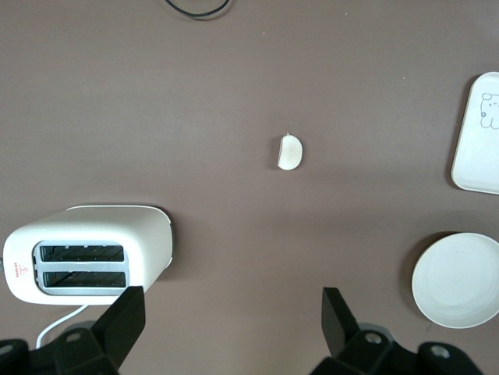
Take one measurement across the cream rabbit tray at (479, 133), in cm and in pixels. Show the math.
Actual span ≈ 20.8 cm
Opposite edges: (474, 81), (474, 191)
Span in pixels = 191 - 81 = 110 px
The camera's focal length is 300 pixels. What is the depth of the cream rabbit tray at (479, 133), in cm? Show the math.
Distance = focal length · actual span / span in pixels = 300 · 20.8 / 110 = 56.7 cm
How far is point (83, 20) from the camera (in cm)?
56.0
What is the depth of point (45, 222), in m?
0.48
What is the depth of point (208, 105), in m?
0.58
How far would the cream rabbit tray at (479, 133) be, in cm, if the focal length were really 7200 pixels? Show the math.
Distance = focal length · actual span / span in pixels = 7200 · 20.8 / 110 = 1361.5 cm
